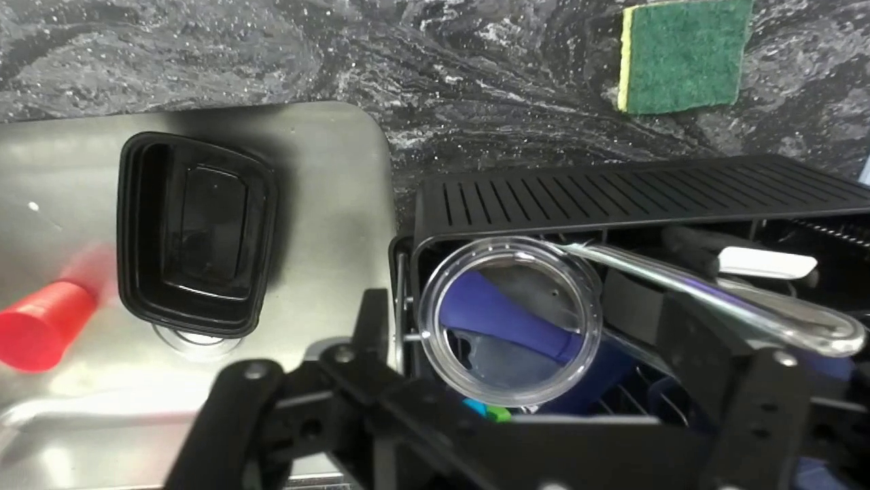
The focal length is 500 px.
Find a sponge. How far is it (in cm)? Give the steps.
Position in the image: (684, 36)
Endpoints: (622, 56), (741, 56)
Apparent span = 741 - 622 = 119 px
Physical span ≈ 7.9 cm
Depth = focal length · physical span / apparent span = 500 · 7.9 / 119 = 33.2 cm
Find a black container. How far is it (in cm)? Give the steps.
Position in the image: (198, 189)
Endpoints: (117, 224), (271, 246)
Apparent span = √((271 - 117)² + (246 - 224)²) = 156 px
Physical span ≈ 15.4 cm
Depth = focal length · physical span / apparent span = 500 · 15.4 / 156 = 49.4 cm
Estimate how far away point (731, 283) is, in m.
0.197
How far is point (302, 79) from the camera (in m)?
0.355
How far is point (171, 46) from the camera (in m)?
0.343
